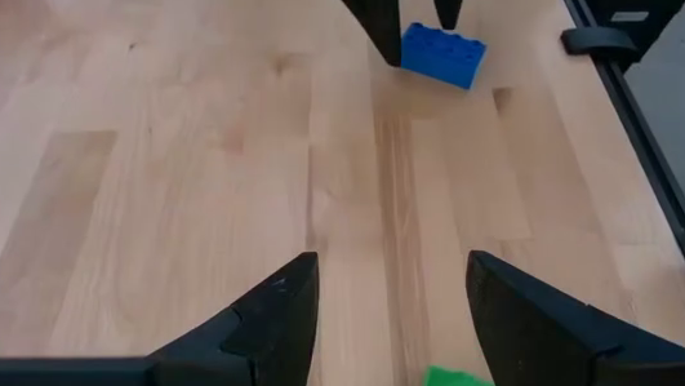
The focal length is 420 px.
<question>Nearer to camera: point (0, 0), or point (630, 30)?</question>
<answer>point (0, 0)</answer>
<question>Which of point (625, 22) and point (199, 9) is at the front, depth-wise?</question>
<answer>point (199, 9)</answer>
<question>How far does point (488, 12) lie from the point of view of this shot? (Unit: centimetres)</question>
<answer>37.4cm</answer>
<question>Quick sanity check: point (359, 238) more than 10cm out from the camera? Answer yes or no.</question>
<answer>yes</answer>
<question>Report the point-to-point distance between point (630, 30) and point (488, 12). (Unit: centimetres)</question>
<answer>31.7cm</answer>
